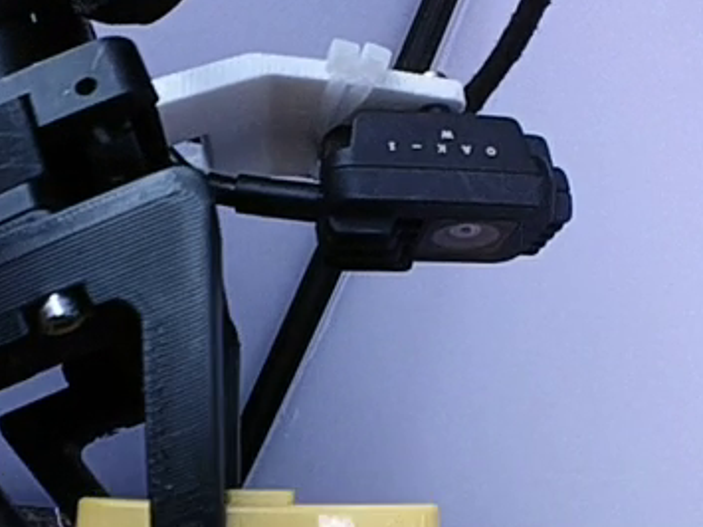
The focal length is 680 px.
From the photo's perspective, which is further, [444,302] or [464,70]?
[464,70]

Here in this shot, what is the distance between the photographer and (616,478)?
0.541 metres

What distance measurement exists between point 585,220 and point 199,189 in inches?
23.46

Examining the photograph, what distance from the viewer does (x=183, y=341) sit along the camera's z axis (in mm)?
83

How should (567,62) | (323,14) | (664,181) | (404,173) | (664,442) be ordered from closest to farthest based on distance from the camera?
(404,173) → (664,442) → (664,181) → (567,62) → (323,14)

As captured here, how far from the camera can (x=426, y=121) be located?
0.138 meters

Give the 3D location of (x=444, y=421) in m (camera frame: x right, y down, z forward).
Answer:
(0.097, 0.157, 0.675)

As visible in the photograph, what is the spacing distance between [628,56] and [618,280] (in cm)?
22.6

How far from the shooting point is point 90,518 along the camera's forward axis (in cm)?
9.2

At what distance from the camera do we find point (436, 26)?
2.620 feet

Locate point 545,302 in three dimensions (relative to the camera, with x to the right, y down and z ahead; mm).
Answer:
(187, 34, 638)

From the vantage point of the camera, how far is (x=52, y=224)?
0.270 ft

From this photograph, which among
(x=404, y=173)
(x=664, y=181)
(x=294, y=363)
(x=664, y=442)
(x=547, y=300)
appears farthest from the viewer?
(x=294, y=363)

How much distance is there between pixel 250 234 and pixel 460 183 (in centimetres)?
64.8

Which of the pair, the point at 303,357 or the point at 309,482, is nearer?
the point at 309,482

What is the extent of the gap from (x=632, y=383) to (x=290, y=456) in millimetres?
425

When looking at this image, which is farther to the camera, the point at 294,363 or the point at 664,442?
the point at 294,363

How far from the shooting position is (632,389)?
0.556m

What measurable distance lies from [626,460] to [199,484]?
543 millimetres

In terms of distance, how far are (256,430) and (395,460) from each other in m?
0.216

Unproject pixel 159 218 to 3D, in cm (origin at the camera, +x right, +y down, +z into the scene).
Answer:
(-2.4, -0.6, 8.5)

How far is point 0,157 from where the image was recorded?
3.44 inches

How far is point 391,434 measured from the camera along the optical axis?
2.340 feet
